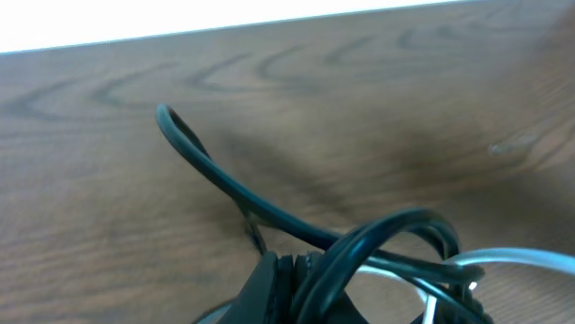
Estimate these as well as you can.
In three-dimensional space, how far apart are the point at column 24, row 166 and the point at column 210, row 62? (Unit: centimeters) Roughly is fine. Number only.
24
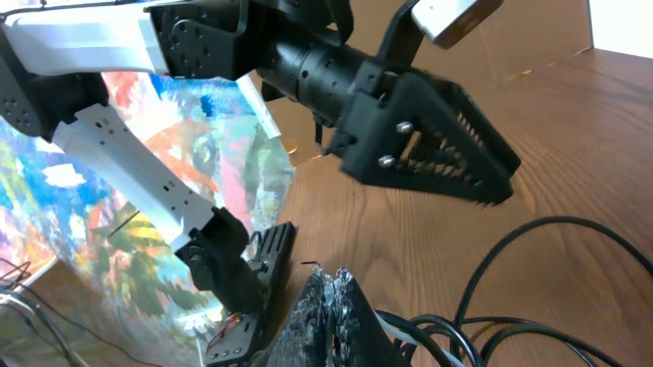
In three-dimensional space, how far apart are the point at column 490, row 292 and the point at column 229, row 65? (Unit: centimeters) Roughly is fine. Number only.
35
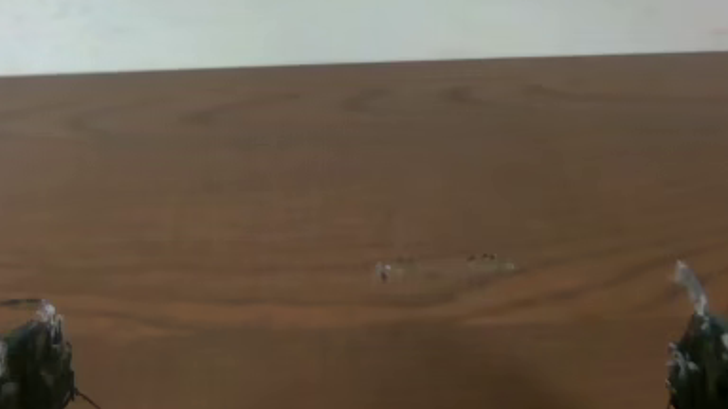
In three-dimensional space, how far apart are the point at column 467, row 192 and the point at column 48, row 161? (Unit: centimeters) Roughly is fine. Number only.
32
